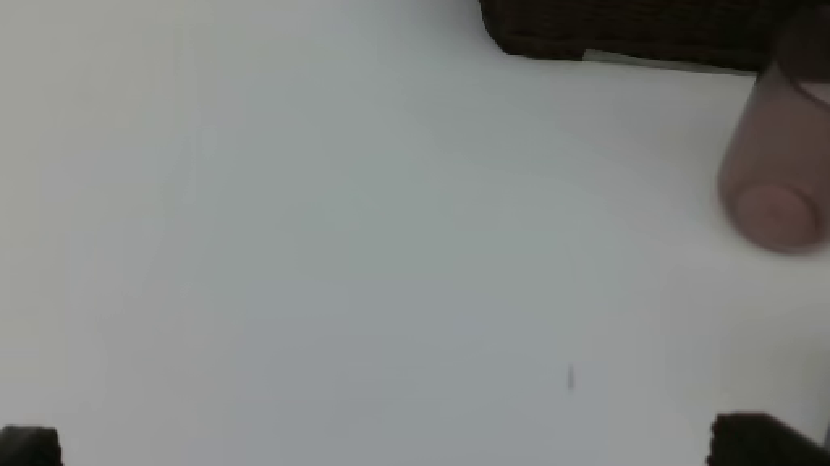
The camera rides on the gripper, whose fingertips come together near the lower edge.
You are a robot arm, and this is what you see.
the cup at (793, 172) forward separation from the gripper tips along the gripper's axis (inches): 11.3
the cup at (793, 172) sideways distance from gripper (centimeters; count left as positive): -18.2
